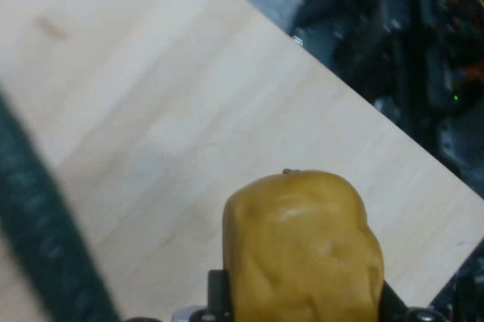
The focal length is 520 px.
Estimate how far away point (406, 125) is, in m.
0.617
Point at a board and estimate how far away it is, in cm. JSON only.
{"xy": [163, 124], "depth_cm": 31.3}
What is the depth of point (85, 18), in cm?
31.7
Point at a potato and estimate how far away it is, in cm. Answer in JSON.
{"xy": [303, 267], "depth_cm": 15.3}
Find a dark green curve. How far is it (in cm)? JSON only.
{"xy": [23, 219], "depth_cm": 27.1}
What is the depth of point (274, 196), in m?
0.161
